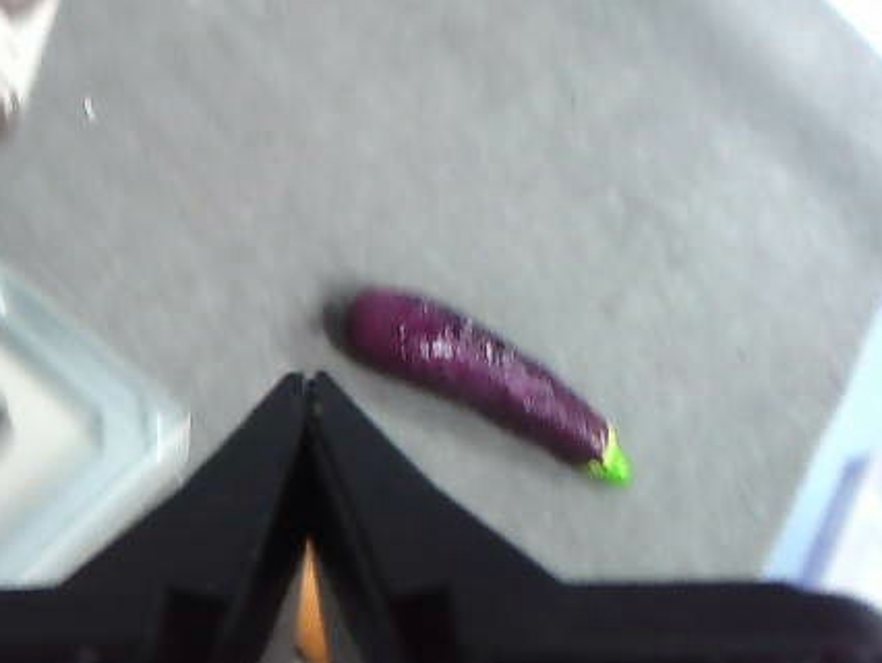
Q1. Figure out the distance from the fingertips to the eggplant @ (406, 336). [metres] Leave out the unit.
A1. 0.313

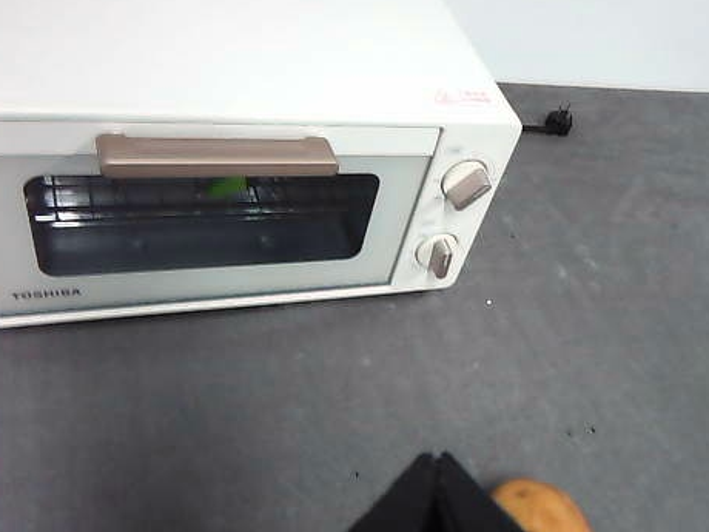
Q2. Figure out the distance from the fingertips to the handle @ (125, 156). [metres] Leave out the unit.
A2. 0.334

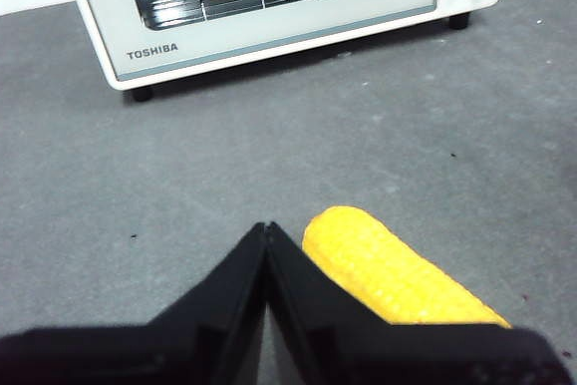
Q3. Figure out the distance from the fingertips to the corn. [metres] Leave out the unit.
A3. 0.091

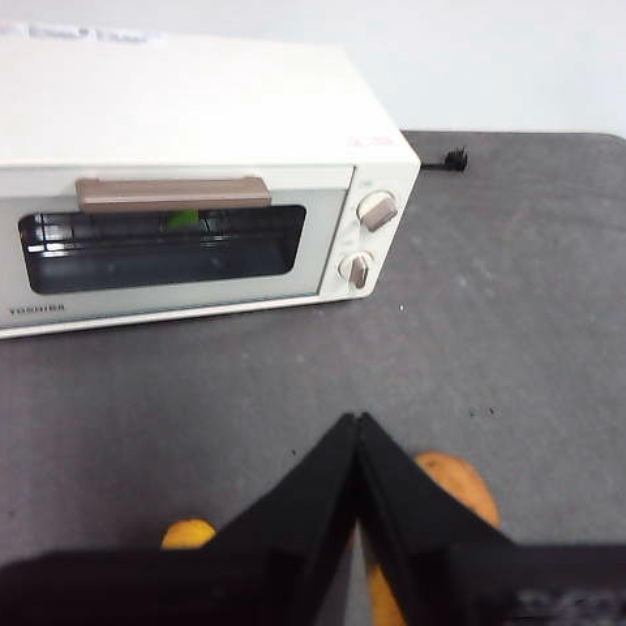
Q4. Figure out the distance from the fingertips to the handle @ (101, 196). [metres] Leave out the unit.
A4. 0.347

